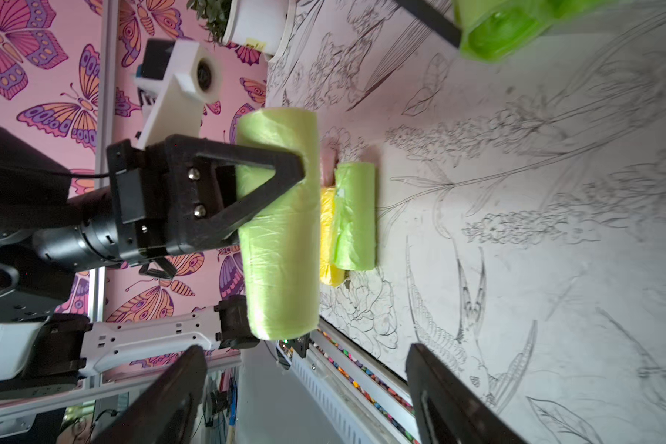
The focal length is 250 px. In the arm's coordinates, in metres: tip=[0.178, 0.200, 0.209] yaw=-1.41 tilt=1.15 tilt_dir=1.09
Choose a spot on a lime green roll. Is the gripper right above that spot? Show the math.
Lime green roll: pixel (279, 238)
Spot straight below the gripper: (536, 305)
Offset right in the image ≈ -0.052 m
Offset up in the image ≈ 0.046 m
Image right, in the arm's axes = (cos(yaw), sin(yaw)) = (cos(-1.41), sin(-1.41)) = (0.160, -0.987)
Image up, in the arm's axes = (-sin(yaw), cos(yaw)) = (0.987, 0.160)
Move = offset right * image right + offset up * image up = -0.052 * (0.160, -0.987) + 0.046 * (0.987, 0.160) = (0.037, 0.059) m
Target = tip + move = (0.178, 0.200) + (0.037, 0.059) = (0.215, 0.259) m
Length of the move = sqrt(0.037^2 + 0.059^2) = 0.070 m
Lined up (within 0.02 m)? 0.070 >= 0.02, so no
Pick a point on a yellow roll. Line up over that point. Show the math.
Yellow roll: pixel (331, 273)
Spot straight below the gripper: (536, 305)
Offset right in the image ≈ -0.219 m
Offset up in the image ≈ 0.007 m
Image right, in the arm's axes = (cos(yaw), sin(yaw)) = (cos(-1.41), sin(-1.41)) = (0.160, -0.987)
Image up, in the arm's axes = (-sin(yaw), cos(yaw)) = (0.987, 0.160)
Move = offset right * image right + offset up * image up = -0.219 * (0.160, -0.987) + 0.007 * (0.987, 0.160) = (-0.028, 0.217) m
Target = tip + move = (0.178, 0.200) + (-0.028, 0.217) = (0.150, 0.417) m
Length of the move = sqrt((-0.028)^2 + 0.217^2) = 0.219 m
Lined up before the move (within 0.02 m)? 0.219 >= 0.02, so no
